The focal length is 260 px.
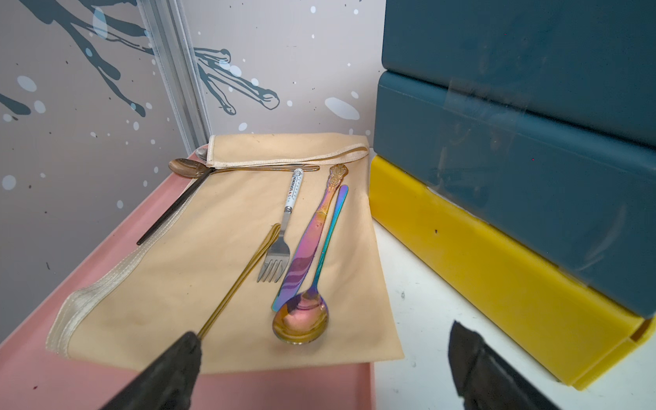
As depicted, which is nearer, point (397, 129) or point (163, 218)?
point (397, 129)

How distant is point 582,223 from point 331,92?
0.386m

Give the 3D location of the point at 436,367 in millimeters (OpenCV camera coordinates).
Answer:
(76, 106, 191)

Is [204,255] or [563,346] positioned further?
[204,255]

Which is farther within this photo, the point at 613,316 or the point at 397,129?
the point at 397,129

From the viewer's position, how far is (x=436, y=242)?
0.229 meters

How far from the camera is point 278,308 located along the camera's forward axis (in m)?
0.211

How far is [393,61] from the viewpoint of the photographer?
0.204m

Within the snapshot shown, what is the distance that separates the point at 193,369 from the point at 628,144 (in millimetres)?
198

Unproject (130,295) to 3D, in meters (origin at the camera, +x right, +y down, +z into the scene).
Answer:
(-0.166, 0.071, 0.223)

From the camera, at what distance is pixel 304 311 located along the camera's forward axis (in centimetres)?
18.8

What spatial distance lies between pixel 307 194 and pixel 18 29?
316 millimetres

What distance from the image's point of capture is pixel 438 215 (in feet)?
0.706

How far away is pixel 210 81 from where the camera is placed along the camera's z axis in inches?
17.80

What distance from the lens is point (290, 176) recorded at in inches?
14.54

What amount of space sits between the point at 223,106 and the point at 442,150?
1.363 ft

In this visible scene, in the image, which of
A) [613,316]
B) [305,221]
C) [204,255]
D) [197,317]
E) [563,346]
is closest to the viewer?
[613,316]

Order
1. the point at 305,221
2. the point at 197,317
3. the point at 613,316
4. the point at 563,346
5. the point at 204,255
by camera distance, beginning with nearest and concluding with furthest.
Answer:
the point at 613,316, the point at 563,346, the point at 197,317, the point at 204,255, the point at 305,221

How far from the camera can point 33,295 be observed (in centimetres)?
26.3

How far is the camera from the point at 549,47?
0.125 metres

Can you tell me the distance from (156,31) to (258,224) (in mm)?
332

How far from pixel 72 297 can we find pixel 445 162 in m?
0.310

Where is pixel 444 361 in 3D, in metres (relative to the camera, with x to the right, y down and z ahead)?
(0.083, 0.104, 0.194)
